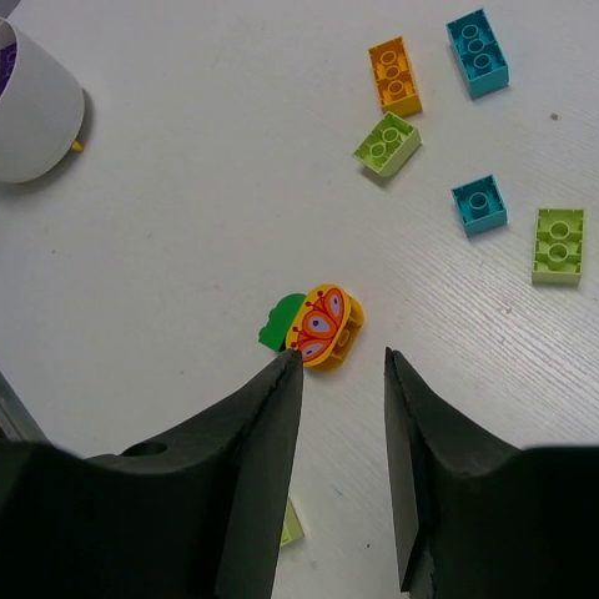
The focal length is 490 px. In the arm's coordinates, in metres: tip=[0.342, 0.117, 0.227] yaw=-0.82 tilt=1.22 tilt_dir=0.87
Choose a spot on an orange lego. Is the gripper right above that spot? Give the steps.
Orange lego: pixel (392, 75)
Going straight down, the gripper lands at: (445, 421)
Gap right in the picture ≈ -0.028 m
Gap up in the picture ≈ 0.284 m
Picture right, in the arm's axes = (cos(yaw), sin(yaw)) = (cos(-0.82), sin(-0.82)) = (0.682, -0.731)
Picture up, in the arm's axes = (-sin(yaw), cos(yaw)) = (0.731, 0.682)
Move = gap right × picture right + gap up × picture up = -0.028 × (0.682, -0.731) + 0.284 × (0.731, 0.682) = (0.189, 0.214) m
New position = tip + move = (0.342, 0.117) + (0.189, 0.214) = (0.531, 0.331) m
Length of the move = √(0.189² + 0.214²) = 0.286 m
Lined up (within 0.02 m)? 0.286 ≥ 0.02, so no
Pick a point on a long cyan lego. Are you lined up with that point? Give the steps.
Long cyan lego: pixel (477, 53)
Going straight down, the gripper lands at: (445, 421)
Gap right in the picture ≈ 0.043 m
Gap up in the picture ≈ 0.281 m
Picture right, in the arm's axes = (cos(yaw), sin(yaw)) = (cos(-0.82), sin(-0.82)) = (0.682, -0.731)
Picture up, in the arm's axes = (-sin(yaw), cos(yaw)) = (0.731, 0.682)
Move = gap right × picture right + gap up × picture up = 0.043 × (0.682, -0.731) + 0.281 × (0.731, 0.682) = (0.235, 0.160) m
New position = tip + move = (0.342, 0.117) + (0.235, 0.160) = (0.577, 0.277) m
Length of the move = √(0.235² + 0.160²) = 0.284 m
Lined up (within 0.02 m)? 0.284 ≥ 0.02, so no
